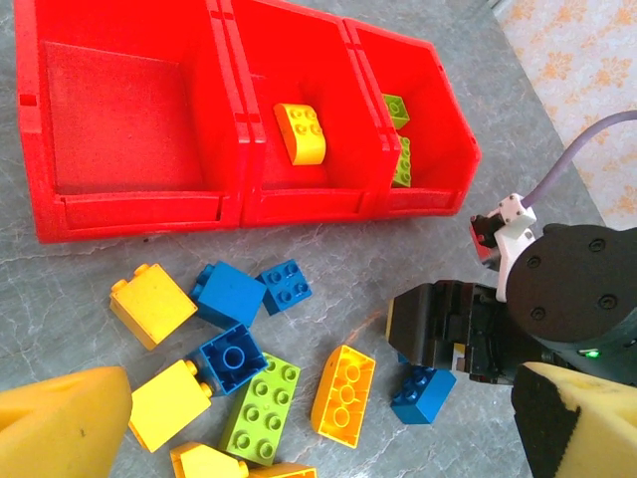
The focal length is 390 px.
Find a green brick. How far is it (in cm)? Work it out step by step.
Location: (251, 437)
Opposite edges: (236, 399), (285, 416)
Span in pixels = sqrt((285 - 236)**2 + (416 - 399)**2) = 52 px
Physical span ~ 3.5 cm
Distance from the camera = focal length * physical span / span in pixels = 390 * 3.5 / 52 = 26.2 cm
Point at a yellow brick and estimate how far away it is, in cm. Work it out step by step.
Location: (302, 131)
Opposite edges: (293, 105), (312, 164)
Span in pixels = sqrt((312 - 293)**2 + (164 - 105)**2) = 62 px
Physical span ~ 5.7 cm
Distance from the camera = focal length * physical span / span in pixels = 390 * 5.7 / 62 = 35.9 cm
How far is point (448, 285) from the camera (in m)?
0.279
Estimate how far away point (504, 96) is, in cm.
63.9
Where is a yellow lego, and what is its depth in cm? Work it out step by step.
Location: (151, 304)
Opposite edges: (130, 281), (173, 330)
Span in pixels = sqrt((173 - 130)**2 + (330 - 281)**2) = 65 px
Physical span ~ 3.9 cm
Distance from the camera = focal length * physical span / span in pixels = 390 * 3.9 / 65 = 23.4 cm
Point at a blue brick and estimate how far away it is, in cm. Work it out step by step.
Location: (286, 284)
Opposite edges: (273, 268), (291, 304)
Span in pixels = sqrt((291 - 273)**2 + (304 - 268)**2) = 40 px
Physical span ~ 3.0 cm
Distance from the camera = focal length * physical span / span in pixels = 390 * 3.0 / 40 = 29.2 cm
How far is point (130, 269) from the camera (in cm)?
26.2
